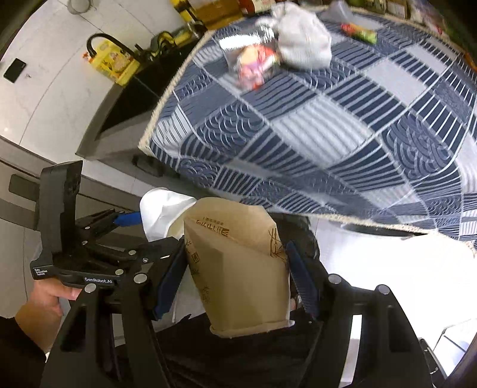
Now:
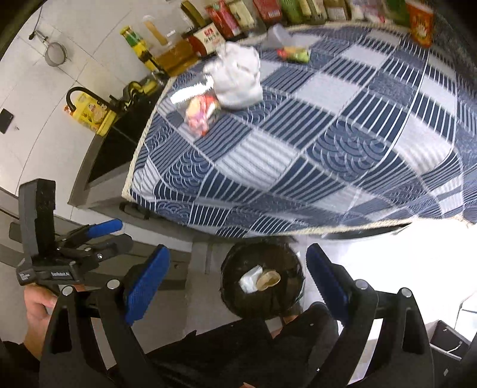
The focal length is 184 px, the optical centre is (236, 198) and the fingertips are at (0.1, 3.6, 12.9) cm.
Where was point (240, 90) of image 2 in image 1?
[310, 48]
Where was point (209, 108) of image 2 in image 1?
[267, 60]
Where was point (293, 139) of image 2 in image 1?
[365, 117]
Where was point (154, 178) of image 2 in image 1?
[184, 130]
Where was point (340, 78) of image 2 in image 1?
[407, 71]
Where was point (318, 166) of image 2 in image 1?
[390, 155]
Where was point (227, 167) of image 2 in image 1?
[287, 129]
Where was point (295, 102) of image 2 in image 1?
[365, 80]
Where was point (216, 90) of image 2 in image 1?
[281, 43]
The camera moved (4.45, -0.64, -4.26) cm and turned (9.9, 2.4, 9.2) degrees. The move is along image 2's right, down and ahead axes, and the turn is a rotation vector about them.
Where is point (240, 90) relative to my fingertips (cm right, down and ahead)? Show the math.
Match in image 1: (310, 48)
Lens distortion: too large to triangulate
Depth by eye ≈ 20.9 cm
Right of the camera ≈ 0.5 cm
Down from the camera ≈ -14.0 cm
From the fingertips = (right, down, depth) - fingertips = (0.5, -14.0, 20.9) - (0.1, 3.6, 12.9) = (0.4, -17.6, 8.0) cm
Would closing now pinch that exact spot? no
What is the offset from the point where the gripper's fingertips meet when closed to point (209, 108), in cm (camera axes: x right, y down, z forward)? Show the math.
Match in image 1: (267, 60)
Lens distortion: too large to triangulate
Depth by eye ≈ 23.9 cm
Right of the camera ≈ -3.9 cm
Down from the camera ≈ -12.8 cm
From the fingertips = (right, down, depth) - fingertips = (-3.9, -12.8, 23.9) - (0.1, 3.6, 12.9) = (-4.0, -16.4, 11.0) cm
Would closing now pinch that exact spot? no
